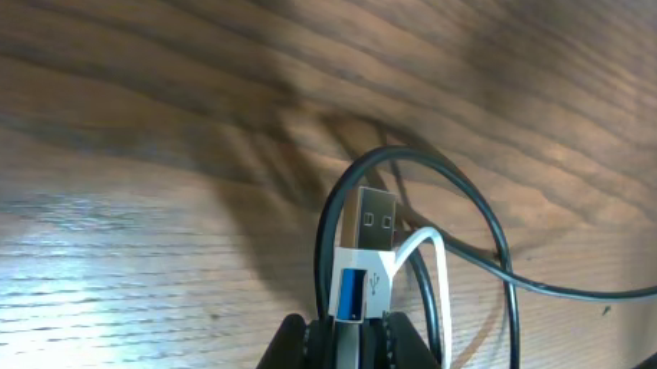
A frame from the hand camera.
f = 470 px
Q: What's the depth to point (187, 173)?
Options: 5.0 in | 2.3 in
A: 5.0 in
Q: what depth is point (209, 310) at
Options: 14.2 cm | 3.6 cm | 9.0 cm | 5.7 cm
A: 14.2 cm
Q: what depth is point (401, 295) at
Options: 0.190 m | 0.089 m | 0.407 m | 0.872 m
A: 0.190 m
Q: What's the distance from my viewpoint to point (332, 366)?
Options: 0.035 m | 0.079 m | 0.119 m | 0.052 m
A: 0.079 m
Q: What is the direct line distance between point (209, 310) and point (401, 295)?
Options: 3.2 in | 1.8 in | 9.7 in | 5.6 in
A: 3.2 in
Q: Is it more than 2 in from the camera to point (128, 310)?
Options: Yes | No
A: Yes
